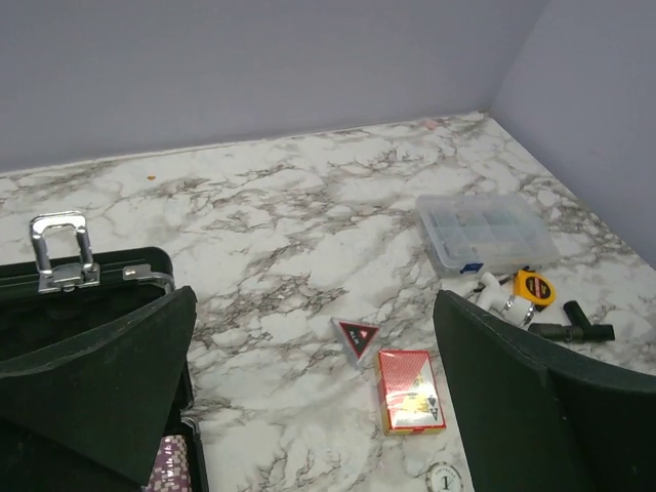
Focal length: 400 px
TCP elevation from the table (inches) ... 12.5
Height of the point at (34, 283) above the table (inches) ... 9.6
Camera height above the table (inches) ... 17.5
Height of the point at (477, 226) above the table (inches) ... 1.2
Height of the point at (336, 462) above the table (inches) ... 0.0
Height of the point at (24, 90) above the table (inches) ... 4.5
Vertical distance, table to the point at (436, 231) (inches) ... 1.4
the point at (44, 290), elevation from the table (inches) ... 9.6
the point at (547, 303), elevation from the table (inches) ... 0.8
